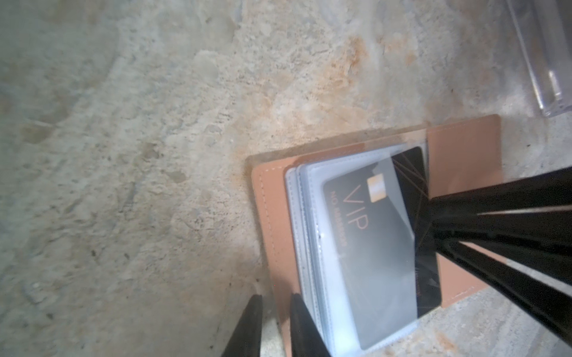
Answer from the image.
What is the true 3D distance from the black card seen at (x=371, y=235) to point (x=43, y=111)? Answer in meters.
0.141 m

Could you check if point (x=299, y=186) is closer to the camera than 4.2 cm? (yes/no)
No

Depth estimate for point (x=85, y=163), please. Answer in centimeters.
7.1 cm

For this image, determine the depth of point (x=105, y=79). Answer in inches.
2.8 in

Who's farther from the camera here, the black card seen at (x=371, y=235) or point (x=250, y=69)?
The black card seen at (x=371, y=235)

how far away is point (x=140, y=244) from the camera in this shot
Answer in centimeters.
7.8 cm

